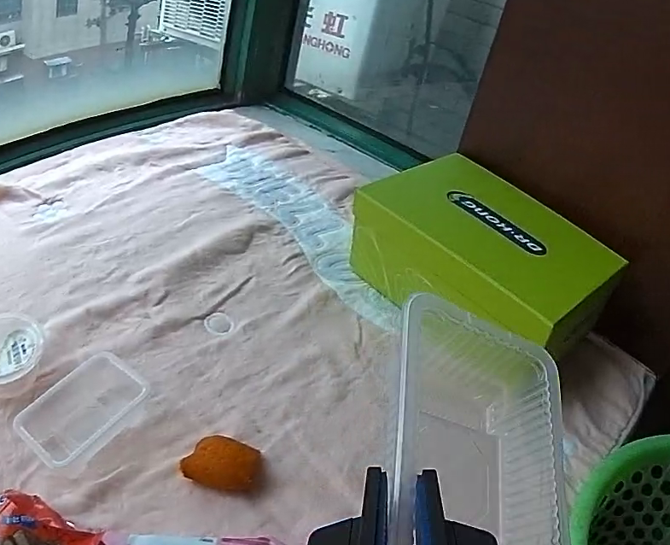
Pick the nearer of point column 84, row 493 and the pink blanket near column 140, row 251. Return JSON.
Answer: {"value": "point column 84, row 493"}
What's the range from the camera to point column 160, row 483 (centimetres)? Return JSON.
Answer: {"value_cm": 29.4}
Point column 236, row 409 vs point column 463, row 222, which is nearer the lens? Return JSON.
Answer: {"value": "point column 236, row 409"}
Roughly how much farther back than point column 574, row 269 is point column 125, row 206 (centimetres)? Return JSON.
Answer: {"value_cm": 15.5}
